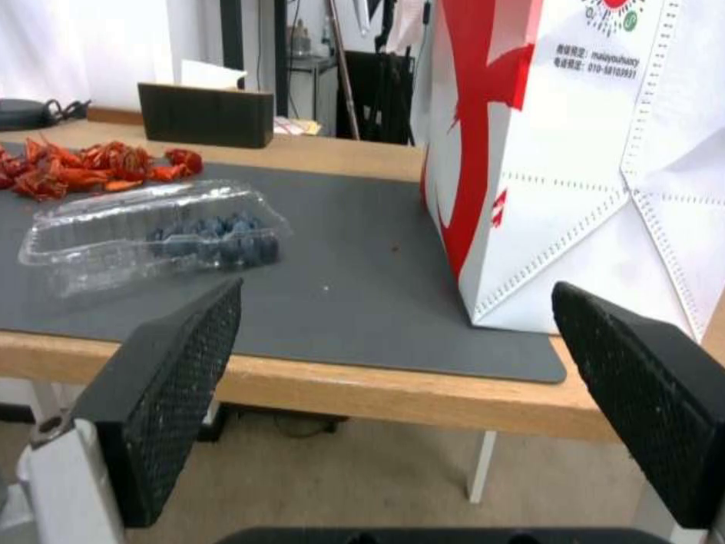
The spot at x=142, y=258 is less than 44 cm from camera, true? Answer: Yes.
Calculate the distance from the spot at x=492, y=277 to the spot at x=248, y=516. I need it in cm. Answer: 99.3 cm.
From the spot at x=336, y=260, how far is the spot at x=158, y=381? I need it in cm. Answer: 31.2 cm.
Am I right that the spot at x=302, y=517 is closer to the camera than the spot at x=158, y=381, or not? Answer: No.
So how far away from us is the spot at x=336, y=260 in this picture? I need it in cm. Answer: 38.8 cm.
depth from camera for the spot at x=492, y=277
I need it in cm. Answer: 29.6 cm.
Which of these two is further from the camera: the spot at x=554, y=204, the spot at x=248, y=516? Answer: The spot at x=248, y=516.
